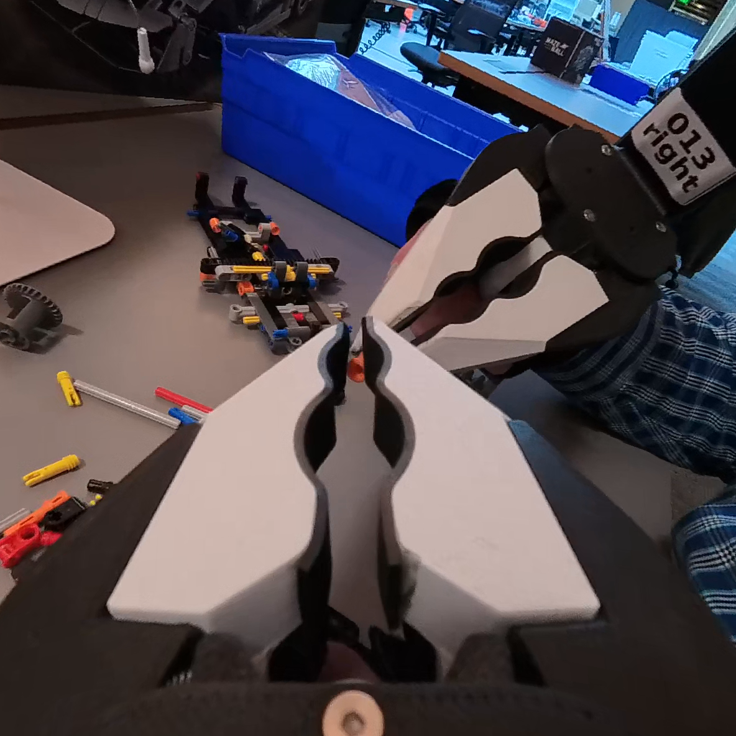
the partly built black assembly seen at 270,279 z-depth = 32.8 cm
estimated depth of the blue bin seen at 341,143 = 45.4 cm
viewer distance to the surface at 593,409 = 36.4 cm
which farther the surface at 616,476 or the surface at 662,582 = the surface at 616,476
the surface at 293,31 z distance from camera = 63.8 cm
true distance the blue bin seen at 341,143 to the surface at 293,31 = 29.7 cm
